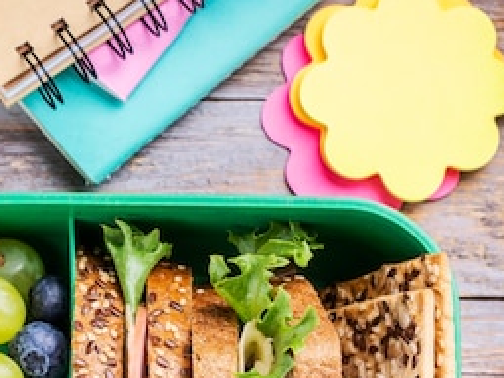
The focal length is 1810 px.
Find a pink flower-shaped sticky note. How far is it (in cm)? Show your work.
Location: (309, 143)
Edge pixels: (269, 94), (396, 208)
Size in the image = sqrt((396 - 269)^2 + (208 - 94)^2) = 171 px
Real size: about 5.3 cm
Distance = focal length * real size / size in the image = 1810 * 5.3 / 171 = 56.1 cm
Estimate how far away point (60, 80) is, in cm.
55.0
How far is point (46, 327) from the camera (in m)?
0.519
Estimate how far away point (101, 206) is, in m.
0.517
